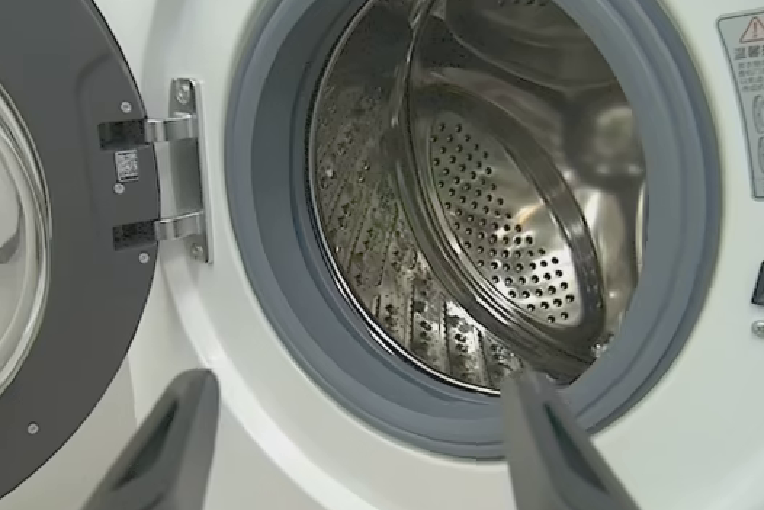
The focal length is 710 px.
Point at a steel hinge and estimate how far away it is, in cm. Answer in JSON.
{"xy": [179, 128], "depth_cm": 51.6}
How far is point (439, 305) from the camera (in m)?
0.779
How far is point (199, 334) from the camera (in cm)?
58.1
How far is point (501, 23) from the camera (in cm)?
68.0
